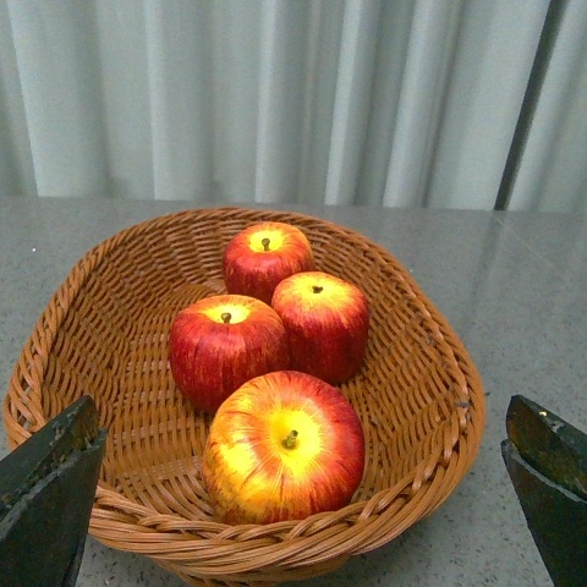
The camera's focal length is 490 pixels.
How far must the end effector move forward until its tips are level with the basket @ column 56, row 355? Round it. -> Still 14 cm.
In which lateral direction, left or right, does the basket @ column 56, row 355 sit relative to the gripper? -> My answer: left.
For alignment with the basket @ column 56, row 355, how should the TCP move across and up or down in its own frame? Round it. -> Move 12 cm left and 9 cm down.
